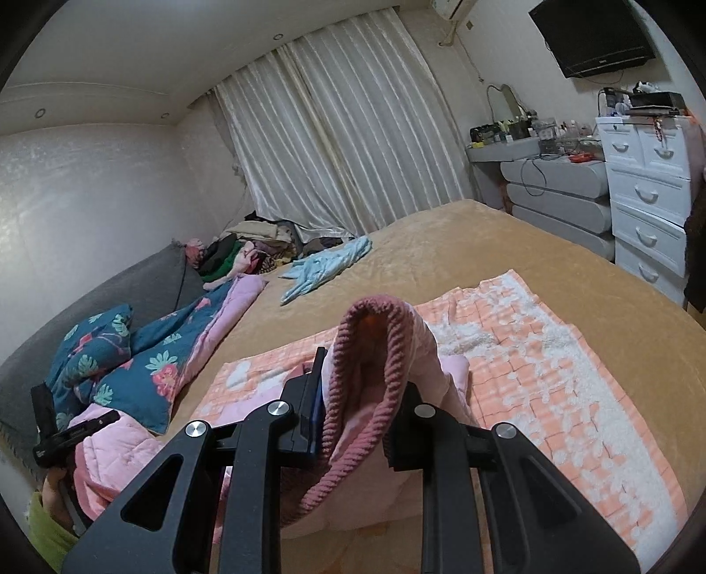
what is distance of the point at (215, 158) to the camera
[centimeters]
262.0
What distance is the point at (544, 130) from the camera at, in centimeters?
135.6
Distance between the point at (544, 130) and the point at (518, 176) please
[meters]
0.466
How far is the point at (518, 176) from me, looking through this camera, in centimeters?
160.9
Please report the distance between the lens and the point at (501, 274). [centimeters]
65.4
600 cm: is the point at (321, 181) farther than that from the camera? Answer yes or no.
no
